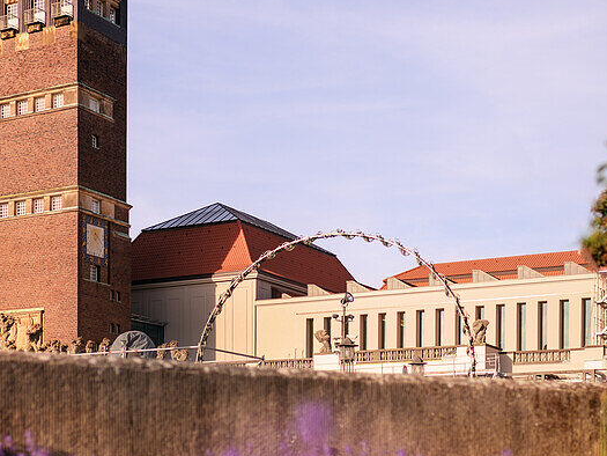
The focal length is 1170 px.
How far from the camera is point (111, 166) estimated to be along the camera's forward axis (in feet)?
229

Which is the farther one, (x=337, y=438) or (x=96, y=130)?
(x=96, y=130)

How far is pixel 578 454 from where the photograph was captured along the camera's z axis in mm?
17869

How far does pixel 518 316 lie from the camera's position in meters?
67.1

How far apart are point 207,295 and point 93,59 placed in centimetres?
1691

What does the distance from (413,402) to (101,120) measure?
55430 millimetres

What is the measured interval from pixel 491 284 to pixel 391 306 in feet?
21.2

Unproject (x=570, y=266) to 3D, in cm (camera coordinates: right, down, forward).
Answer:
(1572, 227, 7029)

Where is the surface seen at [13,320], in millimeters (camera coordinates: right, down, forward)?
(-16159, 5123, 64779)

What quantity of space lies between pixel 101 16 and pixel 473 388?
187 feet

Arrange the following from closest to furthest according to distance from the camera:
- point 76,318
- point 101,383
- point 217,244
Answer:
point 101,383 < point 76,318 < point 217,244

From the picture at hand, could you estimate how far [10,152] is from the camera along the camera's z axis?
6917cm

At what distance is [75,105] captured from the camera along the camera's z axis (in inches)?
2642

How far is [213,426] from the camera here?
14829 mm

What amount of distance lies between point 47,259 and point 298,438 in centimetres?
5189

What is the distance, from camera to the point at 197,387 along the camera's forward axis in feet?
48.7

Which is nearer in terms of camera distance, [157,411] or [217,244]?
[157,411]

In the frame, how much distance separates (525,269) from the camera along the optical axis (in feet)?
227

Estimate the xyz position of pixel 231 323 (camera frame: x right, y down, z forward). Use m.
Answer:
(-4.58, 6.08, 74.86)

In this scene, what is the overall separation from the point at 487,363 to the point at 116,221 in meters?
24.9

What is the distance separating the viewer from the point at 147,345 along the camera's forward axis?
63.5 m

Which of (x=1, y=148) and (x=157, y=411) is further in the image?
(x=1, y=148)

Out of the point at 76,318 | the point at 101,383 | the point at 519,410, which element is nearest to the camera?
the point at 101,383
